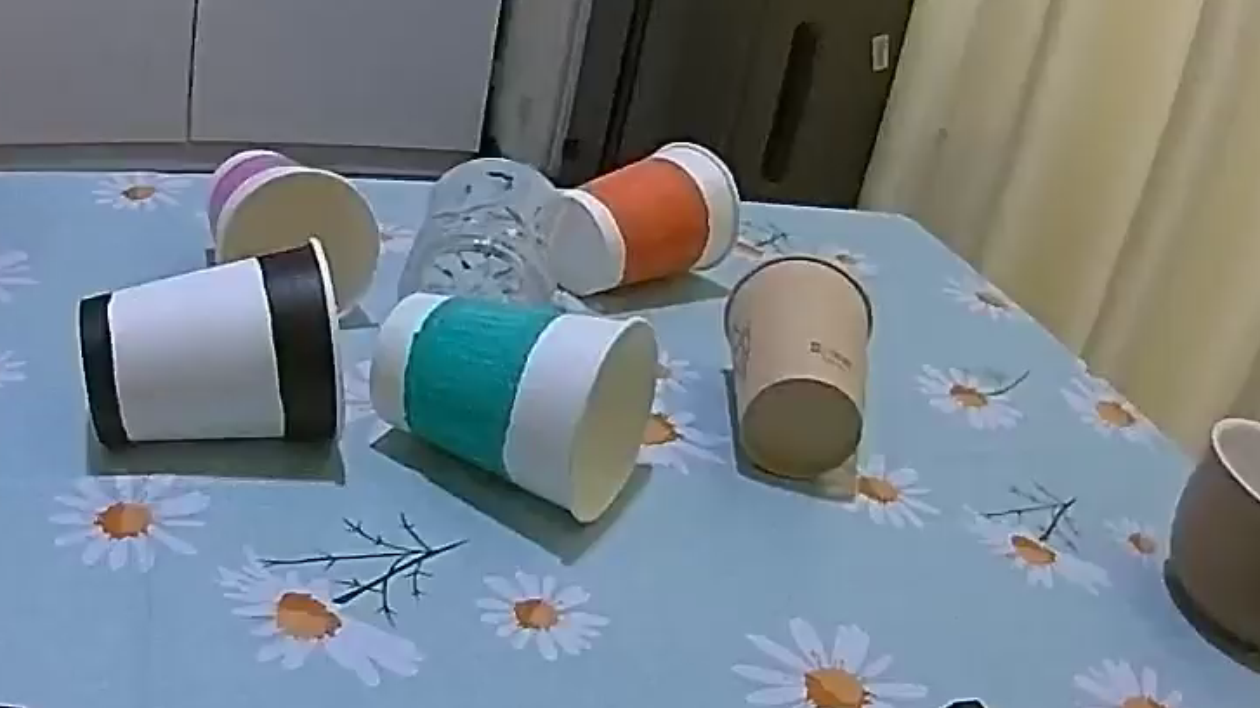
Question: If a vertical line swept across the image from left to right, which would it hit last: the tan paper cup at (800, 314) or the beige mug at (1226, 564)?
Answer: the beige mug

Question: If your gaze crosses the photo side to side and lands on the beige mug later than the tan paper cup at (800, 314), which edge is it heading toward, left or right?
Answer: right

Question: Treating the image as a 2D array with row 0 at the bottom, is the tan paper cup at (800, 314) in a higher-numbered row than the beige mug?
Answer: yes

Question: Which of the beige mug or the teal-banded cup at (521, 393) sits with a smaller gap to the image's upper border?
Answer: the teal-banded cup

